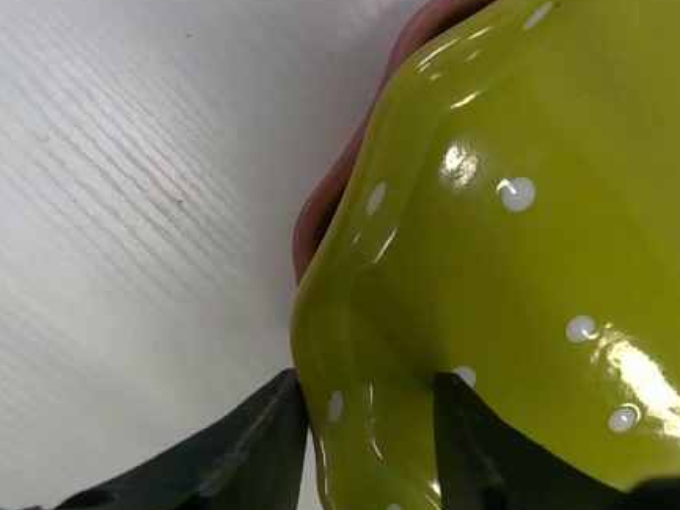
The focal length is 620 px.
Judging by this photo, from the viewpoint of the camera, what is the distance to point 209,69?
14.7 cm

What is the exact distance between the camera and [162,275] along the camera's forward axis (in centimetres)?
16.4

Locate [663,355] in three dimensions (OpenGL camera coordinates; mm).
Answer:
(83, -25, -149)

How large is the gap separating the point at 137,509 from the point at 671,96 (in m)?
0.129

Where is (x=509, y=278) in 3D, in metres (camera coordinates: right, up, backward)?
(0.040, -0.006, -0.141)

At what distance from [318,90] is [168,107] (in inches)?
1.37

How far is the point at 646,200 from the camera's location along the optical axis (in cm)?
13.6

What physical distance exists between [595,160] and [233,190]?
86 millimetres

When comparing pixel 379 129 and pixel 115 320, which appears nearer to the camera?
pixel 379 129

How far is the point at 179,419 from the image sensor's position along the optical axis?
0.590 feet

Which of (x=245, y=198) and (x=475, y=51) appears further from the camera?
(x=245, y=198)

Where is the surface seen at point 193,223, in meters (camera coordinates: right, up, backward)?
(-0.036, 0.008, -0.160)

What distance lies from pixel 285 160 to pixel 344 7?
3.8 cm

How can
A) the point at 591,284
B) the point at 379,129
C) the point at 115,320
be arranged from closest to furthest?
1. the point at 379,129
2. the point at 591,284
3. the point at 115,320

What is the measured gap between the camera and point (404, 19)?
145 mm

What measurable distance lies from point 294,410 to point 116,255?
65 mm

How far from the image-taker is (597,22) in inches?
4.92

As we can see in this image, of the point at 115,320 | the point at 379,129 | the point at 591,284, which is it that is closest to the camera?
the point at 379,129

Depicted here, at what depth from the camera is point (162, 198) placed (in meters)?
0.157

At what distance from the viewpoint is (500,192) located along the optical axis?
0.443 ft

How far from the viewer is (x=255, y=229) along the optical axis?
16.1 centimetres

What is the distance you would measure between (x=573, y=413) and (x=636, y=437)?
0.82 inches
